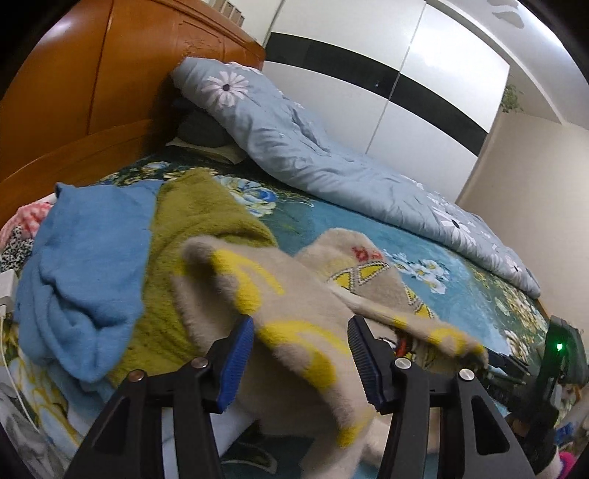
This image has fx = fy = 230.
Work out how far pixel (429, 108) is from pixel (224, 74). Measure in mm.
roughly 1774 millimetres
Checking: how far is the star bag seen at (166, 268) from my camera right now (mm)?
no star bag in this image
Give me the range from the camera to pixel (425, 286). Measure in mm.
roughly 455 millimetres
